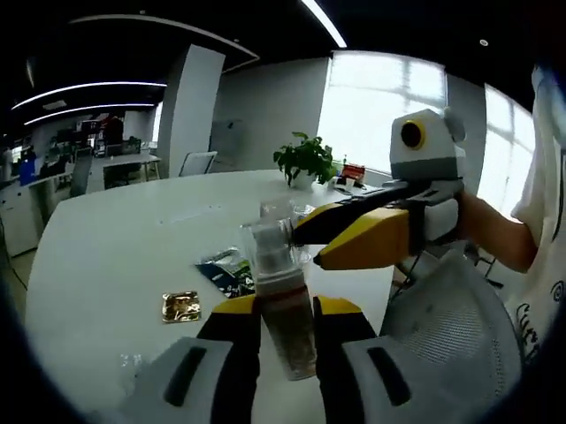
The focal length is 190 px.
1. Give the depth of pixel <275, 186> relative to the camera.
It's roughly 108.1cm from the lens.
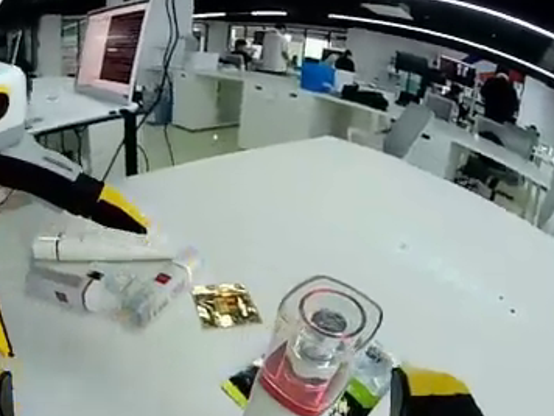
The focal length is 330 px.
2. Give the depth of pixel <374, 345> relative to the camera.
It's roughly 32.3cm from the lens.
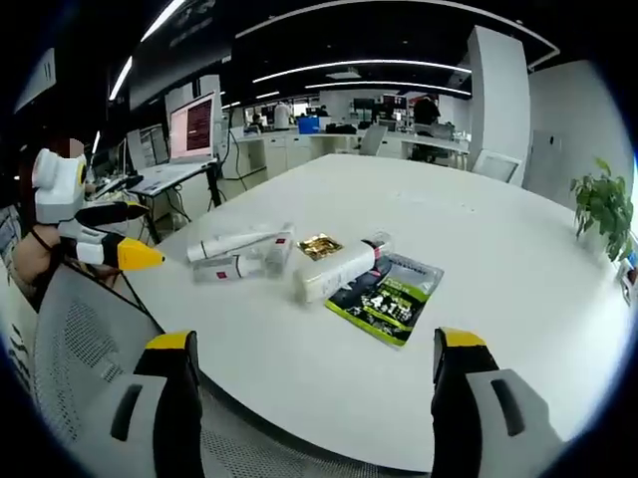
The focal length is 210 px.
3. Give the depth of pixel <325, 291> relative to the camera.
It's roughly 26.6cm from the lens.
